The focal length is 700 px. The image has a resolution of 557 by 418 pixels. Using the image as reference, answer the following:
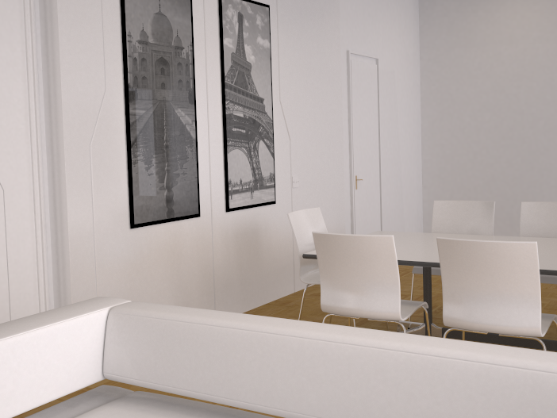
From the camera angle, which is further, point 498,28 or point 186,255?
point 498,28

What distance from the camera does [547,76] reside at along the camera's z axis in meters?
9.27

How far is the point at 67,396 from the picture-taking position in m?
4.06

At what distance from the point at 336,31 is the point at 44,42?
389 cm

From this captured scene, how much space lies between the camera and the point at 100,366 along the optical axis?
2.51 meters

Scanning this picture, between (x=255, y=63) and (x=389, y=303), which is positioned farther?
(x=255, y=63)

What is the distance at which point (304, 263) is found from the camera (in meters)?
4.97

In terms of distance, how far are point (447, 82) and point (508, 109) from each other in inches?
36.7

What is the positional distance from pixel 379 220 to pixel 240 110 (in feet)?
11.6

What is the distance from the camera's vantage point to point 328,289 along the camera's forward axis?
400cm

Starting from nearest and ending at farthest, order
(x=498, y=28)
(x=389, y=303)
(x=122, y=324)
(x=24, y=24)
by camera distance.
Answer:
(x=122, y=324)
(x=389, y=303)
(x=24, y=24)
(x=498, y=28)

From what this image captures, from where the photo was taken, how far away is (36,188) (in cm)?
424

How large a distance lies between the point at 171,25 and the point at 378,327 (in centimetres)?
274

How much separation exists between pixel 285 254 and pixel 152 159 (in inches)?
81.3

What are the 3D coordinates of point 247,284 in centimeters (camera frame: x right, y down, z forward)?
(-26, 64, 604)

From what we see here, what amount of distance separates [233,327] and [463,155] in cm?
822

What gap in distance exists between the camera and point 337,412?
80.2 inches

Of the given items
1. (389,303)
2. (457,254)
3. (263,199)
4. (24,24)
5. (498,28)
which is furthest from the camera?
(498,28)

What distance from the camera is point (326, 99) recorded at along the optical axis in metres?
7.24

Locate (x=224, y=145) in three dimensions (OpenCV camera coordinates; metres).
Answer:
(-0.44, -0.52, 5.68)

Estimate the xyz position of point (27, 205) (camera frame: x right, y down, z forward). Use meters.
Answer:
(-1.52, -0.02, 4.20)

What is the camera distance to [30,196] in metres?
4.22

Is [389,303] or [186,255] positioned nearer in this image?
[389,303]
